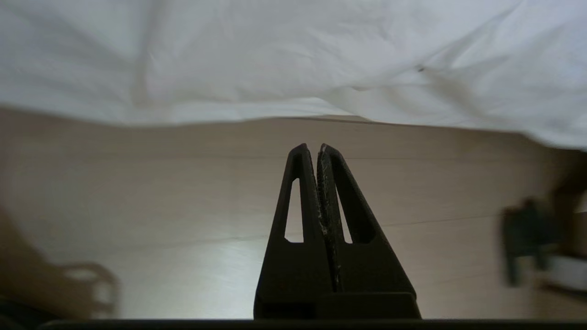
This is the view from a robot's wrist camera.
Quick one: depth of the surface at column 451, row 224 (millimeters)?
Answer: 984 mm
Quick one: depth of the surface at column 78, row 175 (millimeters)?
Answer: 603 mm
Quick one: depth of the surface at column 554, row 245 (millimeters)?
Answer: 1049 mm
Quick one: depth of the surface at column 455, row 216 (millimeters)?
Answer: 990 mm
